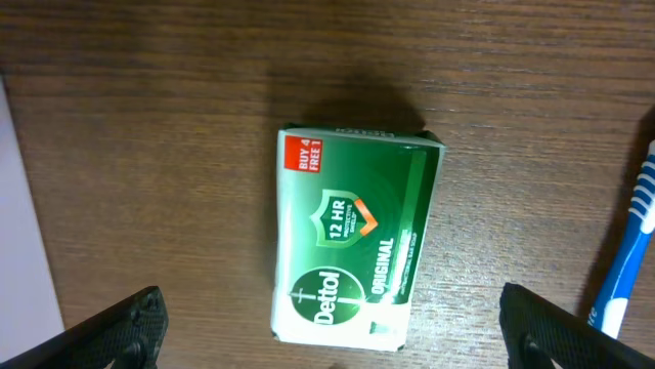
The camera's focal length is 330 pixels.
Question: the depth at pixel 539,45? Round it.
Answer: Depth: 12 cm.

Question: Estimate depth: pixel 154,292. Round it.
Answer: It's about 9 cm away.

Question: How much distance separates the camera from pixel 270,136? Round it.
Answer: About 14 cm.

